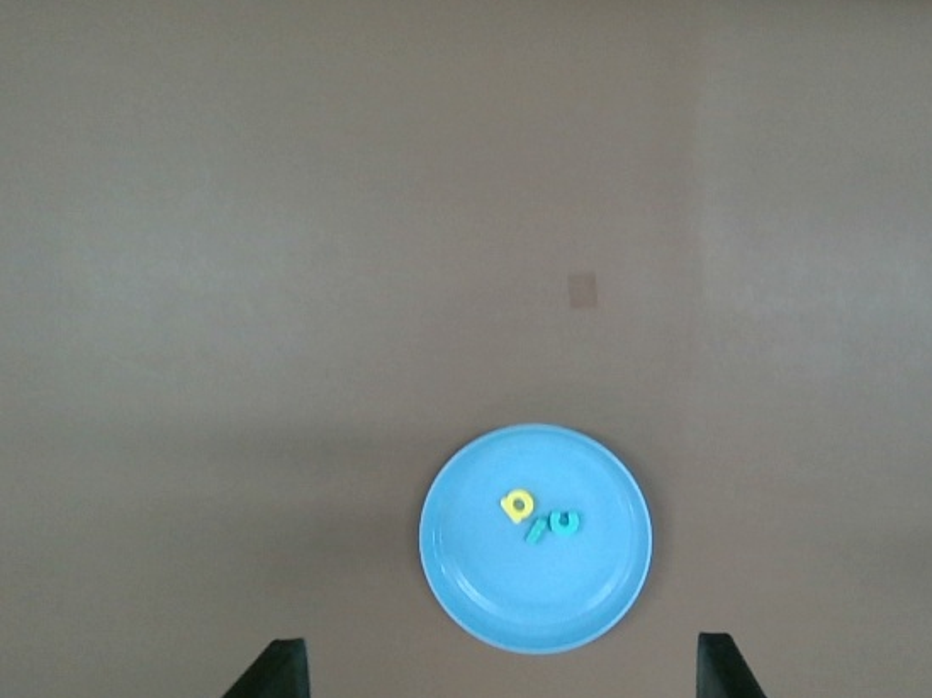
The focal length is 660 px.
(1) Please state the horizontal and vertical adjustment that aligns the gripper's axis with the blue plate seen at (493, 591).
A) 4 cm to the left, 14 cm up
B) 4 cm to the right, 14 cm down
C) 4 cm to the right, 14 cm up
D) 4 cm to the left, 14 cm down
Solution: D
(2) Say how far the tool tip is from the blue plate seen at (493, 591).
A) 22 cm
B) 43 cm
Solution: B
